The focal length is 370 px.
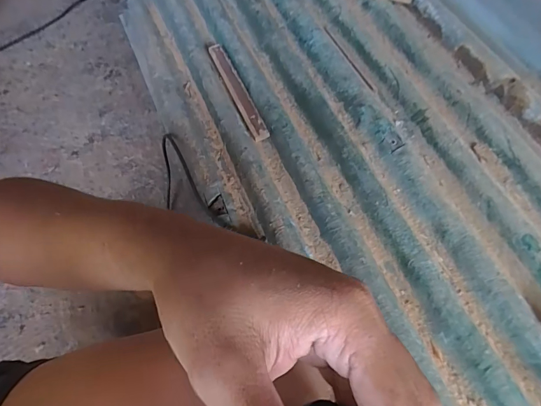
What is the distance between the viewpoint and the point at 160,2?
3.043ft

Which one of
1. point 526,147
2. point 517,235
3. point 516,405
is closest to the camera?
point 516,405

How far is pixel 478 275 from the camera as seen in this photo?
0.58 m

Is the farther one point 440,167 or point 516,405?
point 440,167

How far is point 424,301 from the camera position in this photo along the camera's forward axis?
0.56 m

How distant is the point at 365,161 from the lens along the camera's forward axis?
0.66m

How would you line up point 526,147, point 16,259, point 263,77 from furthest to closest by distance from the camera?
1. point 263,77
2. point 526,147
3. point 16,259

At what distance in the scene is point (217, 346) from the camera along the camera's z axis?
135mm

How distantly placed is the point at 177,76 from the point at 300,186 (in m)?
0.39

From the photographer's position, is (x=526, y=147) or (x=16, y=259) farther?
(x=526, y=147)

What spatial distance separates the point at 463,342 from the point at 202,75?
668 millimetres

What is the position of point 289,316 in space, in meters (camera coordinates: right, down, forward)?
(0.007, 0.043, 0.142)

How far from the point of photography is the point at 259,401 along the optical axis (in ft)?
0.42

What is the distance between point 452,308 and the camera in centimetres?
54.6

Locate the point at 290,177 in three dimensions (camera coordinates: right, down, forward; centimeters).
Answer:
(3.5, -4.6, 66.8)

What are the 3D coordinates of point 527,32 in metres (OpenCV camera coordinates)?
(0.516, -0.344, 0.764)

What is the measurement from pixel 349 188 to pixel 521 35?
19.57 inches

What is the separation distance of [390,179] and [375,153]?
2.28 inches

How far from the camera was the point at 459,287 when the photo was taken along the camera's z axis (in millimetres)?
584

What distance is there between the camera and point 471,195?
2.103 feet

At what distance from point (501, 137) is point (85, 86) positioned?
1085 mm

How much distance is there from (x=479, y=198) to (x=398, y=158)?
144mm

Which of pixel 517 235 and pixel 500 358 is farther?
pixel 517 235
